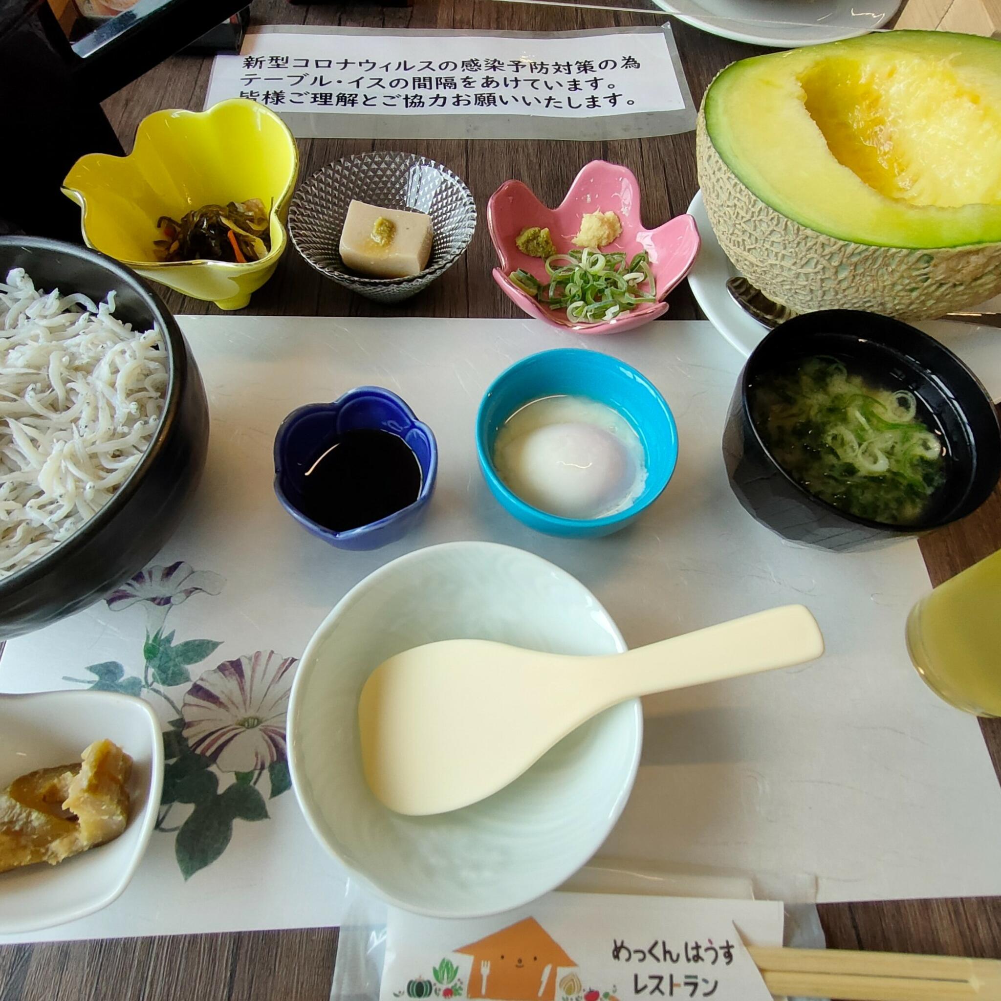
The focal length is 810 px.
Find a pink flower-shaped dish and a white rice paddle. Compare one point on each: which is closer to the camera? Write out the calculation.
Pink flower-shaped dish: at (567, 224), depth ~ 40.3 cm
White rice paddle: at (534, 701), depth ~ 26.7 cm
Comparison: 26.7 < 40.3
Answer: white rice paddle
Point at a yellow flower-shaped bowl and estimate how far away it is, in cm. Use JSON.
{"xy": [187, 184], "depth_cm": 37.9}
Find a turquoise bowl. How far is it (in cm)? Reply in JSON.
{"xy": [589, 385], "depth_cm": 33.6}
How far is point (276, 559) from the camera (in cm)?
31.8
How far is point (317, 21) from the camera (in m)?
0.486
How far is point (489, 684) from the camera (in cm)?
27.3
